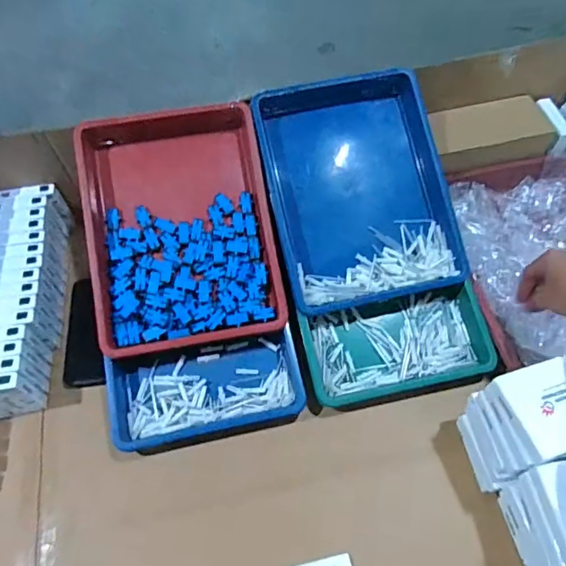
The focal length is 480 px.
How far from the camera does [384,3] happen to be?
2107 millimetres

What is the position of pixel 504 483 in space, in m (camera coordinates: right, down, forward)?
(0.237, 0.215, 0.513)

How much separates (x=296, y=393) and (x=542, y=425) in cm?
27.5

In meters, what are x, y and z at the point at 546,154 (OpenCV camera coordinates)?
(0.420, -0.204, 0.763)

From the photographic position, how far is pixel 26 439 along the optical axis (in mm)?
616

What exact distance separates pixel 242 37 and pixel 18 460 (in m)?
2.38

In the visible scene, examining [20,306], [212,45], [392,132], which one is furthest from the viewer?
[212,45]

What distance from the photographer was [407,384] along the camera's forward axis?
2.037 ft

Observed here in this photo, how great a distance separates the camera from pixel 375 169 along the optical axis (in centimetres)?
69.4

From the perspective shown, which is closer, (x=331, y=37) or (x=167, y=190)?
(x=167, y=190)

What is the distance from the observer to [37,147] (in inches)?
26.87

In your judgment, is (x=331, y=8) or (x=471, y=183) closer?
(x=471, y=183)

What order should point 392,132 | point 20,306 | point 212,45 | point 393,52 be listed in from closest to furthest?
point 20,306, point 392,132, point 393,52, point 212,45

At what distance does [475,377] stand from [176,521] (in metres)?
0.41

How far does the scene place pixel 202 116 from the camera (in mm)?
675

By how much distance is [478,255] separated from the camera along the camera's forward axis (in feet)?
2.32

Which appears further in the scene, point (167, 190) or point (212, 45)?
point (212, 45)

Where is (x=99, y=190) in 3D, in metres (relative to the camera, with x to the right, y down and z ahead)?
(-0.248, -0.125, 0.650)

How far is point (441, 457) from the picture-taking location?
23.03 inches

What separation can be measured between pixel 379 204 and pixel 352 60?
1.92 m

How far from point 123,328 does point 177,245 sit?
13.0cm

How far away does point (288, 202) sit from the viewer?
66.1 cm

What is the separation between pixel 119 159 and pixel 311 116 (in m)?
0.28
